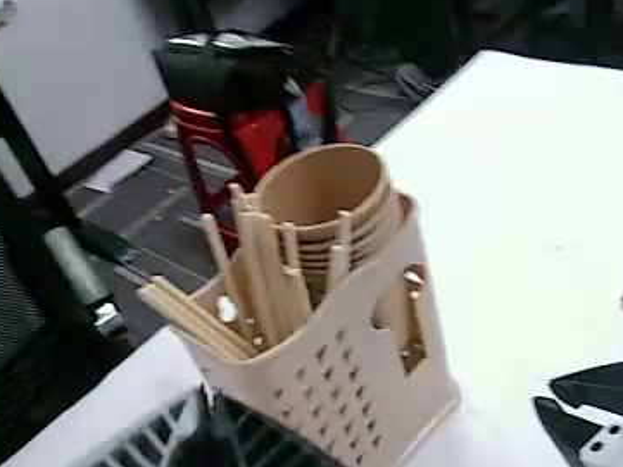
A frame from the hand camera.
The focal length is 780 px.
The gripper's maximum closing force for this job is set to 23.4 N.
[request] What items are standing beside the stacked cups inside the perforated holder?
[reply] Several thin sticks resembling chopsticks
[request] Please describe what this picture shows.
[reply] A beige perforated holder containing stacked cups and thin sticks stands on a white table, with a red stool and dark items in the background.
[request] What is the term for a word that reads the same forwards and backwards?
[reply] Such a word is called a palindrome.
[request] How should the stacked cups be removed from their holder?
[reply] Grip the top cup's rim gently and lift upward
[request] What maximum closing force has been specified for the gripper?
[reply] The maximum closing force is set to 23.4 N.
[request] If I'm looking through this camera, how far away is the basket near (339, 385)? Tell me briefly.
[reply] Roughly 16.4 inches.
